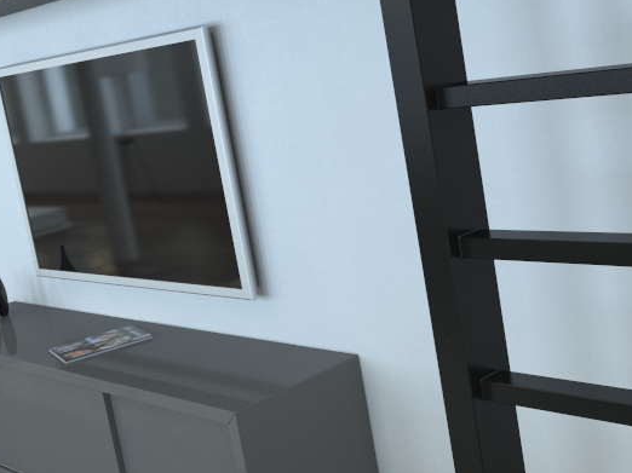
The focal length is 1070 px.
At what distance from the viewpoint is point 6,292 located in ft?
14.6

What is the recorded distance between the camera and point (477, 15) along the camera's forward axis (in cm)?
240

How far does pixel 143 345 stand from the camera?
135 inches

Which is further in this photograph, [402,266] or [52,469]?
[52,469]

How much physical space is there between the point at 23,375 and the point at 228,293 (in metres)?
0.83

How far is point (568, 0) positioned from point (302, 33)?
2.59 ft

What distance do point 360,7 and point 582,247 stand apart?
1.10m

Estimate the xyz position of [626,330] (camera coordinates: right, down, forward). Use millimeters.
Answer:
(655, 200, 2351)

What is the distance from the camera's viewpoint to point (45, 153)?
3.80 meters

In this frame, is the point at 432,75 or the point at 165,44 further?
the point at 165,44

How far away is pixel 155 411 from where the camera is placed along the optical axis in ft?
9.90

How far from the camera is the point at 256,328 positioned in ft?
10.7

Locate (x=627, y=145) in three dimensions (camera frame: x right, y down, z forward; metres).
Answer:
(0.63, -0.18, 2.23)

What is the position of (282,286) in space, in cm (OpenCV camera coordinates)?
(-10, 14, 313)

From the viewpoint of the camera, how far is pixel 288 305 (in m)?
3.13

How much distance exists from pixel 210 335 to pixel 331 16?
1.17m

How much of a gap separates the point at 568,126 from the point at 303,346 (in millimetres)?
1133

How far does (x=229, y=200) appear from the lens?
10.2ft

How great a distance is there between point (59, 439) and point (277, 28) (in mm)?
1541

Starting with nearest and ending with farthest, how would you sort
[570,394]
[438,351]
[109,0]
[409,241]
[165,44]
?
1. [570,394]
2. [438,351]
3. [409,241]
4. [165,44]
5. [109,0]

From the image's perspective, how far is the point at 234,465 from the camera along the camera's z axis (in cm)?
280

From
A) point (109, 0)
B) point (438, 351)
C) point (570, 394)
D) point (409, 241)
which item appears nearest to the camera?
point (570, 394)
